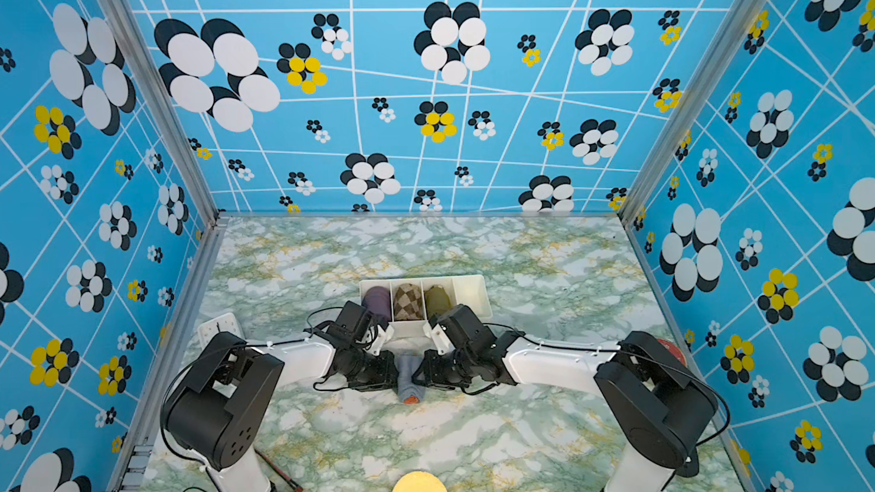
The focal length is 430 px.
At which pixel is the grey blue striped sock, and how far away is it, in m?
(410, 393), 0.860 m
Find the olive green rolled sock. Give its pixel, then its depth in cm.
(437, 299), 99.0 cm
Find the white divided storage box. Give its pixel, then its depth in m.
(409, 304), 0.975 m
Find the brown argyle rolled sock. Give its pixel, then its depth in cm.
(408, 297), 98.2 cm
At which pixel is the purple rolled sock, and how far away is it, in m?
(376, 299), 0.997 m
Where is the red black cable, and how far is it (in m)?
(297, 490), 0.786 m
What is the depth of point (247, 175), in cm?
116.8
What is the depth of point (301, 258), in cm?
113.3
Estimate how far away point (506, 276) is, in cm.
109.5
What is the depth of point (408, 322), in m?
0.96
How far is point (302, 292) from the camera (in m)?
1.06
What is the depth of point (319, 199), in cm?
123.5
